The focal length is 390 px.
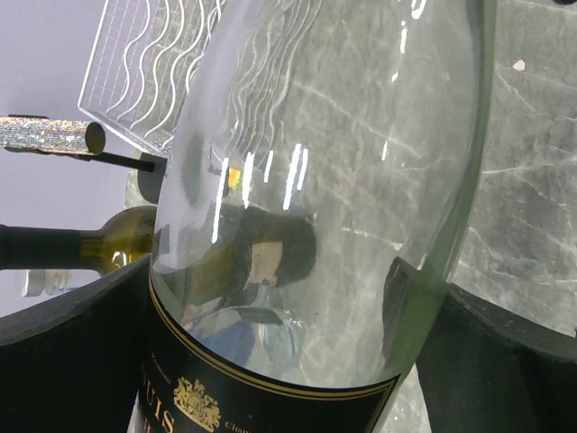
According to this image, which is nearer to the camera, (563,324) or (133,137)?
(563,324)

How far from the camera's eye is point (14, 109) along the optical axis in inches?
23.62

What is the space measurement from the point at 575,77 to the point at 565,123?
0.035 metres

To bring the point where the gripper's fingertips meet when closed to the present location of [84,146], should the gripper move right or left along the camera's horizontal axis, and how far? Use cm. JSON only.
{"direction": "left", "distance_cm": 23.2}

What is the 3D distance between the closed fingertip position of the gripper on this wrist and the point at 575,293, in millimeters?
244

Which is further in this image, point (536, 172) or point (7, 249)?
point (536, 172)

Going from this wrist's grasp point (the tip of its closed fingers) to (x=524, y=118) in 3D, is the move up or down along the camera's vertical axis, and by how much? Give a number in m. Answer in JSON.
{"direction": "up", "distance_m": 0.097}

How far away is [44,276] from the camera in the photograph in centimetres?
32.9

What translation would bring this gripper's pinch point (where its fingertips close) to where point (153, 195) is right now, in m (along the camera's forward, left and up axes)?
(0.490, 0.217, 0.053)

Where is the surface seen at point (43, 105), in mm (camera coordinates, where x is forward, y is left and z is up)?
(627, 388, 175)

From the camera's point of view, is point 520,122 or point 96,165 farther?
point 96,165

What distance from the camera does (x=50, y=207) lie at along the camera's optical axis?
2.147 ft

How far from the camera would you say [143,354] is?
0.372ft

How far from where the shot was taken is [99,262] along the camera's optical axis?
0.284 metres

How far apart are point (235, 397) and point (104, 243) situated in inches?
8.95

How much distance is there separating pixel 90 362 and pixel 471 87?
1.150ft

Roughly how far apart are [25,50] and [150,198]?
282 mm

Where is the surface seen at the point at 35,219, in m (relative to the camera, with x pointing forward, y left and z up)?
(0.642, 0.411, -0.005)

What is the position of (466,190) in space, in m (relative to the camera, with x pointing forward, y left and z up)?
(0.331, -0.154, 0.022)

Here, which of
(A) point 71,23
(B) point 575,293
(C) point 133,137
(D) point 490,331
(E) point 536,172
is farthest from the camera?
(A) point 71,23

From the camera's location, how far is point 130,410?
11.3 cm

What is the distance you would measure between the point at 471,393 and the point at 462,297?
0.080 ft

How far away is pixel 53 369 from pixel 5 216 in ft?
2.174

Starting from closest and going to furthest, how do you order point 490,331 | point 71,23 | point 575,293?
point 490,331 → point 575,293 → point 71,23

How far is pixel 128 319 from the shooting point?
0.112 meters

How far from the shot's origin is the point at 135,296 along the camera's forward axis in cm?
11.7

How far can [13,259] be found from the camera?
0.246 meters
